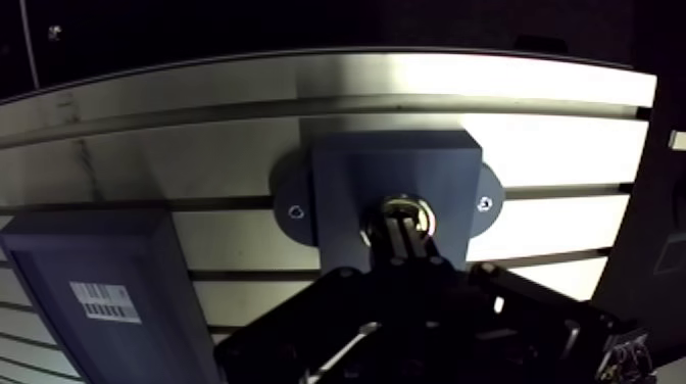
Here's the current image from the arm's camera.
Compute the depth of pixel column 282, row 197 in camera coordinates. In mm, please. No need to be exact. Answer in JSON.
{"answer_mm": 190}
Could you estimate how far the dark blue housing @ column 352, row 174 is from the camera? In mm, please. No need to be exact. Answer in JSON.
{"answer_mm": 170}
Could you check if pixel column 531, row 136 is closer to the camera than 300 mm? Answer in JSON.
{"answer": true}
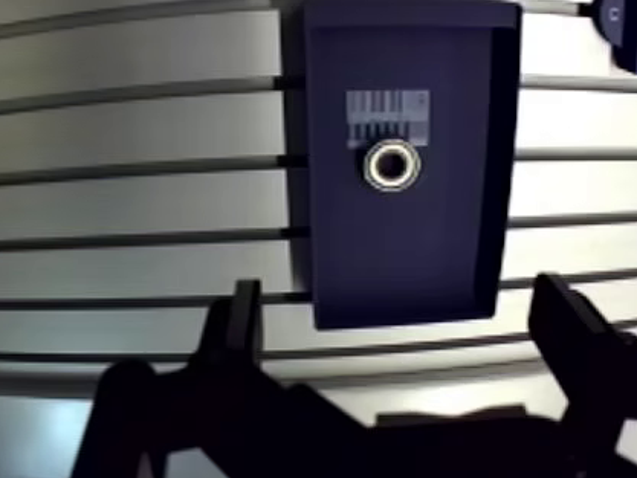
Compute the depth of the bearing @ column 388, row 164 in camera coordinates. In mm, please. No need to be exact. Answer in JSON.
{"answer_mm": 360}
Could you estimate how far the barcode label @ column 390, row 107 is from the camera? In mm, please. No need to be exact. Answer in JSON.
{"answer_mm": 348}
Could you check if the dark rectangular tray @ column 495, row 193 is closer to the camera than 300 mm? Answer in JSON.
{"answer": false}
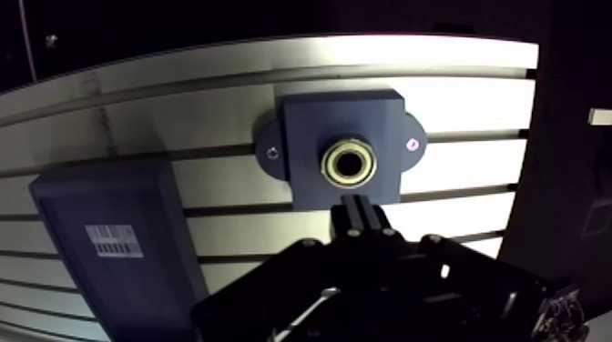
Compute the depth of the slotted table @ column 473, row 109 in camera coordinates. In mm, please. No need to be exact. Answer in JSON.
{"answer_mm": 229}
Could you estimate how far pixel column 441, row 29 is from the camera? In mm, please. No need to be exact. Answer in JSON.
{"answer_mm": 206}
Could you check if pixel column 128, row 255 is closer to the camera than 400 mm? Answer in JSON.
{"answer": true}
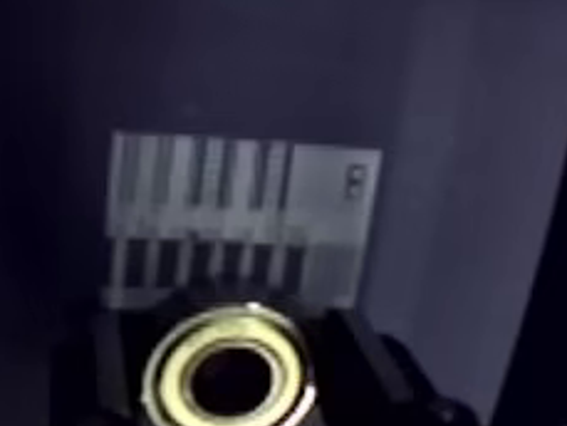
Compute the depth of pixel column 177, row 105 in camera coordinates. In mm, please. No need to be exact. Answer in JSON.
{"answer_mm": 166}
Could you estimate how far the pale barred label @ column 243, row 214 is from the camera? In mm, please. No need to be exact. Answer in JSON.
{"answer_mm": 177}
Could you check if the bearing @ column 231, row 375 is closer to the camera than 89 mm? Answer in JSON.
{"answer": false}
